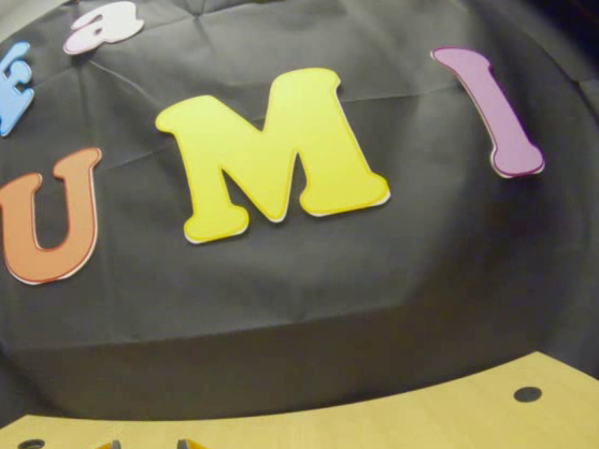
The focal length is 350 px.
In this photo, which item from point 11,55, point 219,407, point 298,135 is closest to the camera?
point 219,407

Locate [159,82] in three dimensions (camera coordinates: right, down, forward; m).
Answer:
(-0.263, -0.369, 0.659)

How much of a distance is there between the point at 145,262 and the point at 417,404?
1.822ft

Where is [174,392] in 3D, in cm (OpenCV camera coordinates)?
(-19.7, 32.9, 49.7)

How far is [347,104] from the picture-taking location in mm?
605

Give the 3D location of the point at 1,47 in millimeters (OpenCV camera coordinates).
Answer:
(-904, -831, 744)

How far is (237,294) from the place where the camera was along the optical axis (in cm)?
55.0

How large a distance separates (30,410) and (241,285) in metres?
0.596

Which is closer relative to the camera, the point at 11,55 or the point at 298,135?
the point at 298,135

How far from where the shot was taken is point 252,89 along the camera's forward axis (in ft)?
2.082

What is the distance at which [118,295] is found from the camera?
550 millimetres

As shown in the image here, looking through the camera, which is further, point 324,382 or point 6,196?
point 6,196

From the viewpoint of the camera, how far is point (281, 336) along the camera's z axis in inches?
20.74

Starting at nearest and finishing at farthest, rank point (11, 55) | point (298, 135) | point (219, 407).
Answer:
point (219, 407) < point (298, 135) < point (11, 55)

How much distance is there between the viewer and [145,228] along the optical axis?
0.588 m

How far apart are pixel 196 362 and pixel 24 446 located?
35.9cm

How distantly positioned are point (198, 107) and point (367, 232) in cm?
40.9

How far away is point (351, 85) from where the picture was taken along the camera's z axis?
61.2 centimetres

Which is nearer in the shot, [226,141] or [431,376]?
[431,376]

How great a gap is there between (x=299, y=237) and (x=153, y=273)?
268 millimetres

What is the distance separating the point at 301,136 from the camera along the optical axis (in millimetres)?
606

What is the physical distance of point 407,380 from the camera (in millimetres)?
522

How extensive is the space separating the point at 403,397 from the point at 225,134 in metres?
0.608
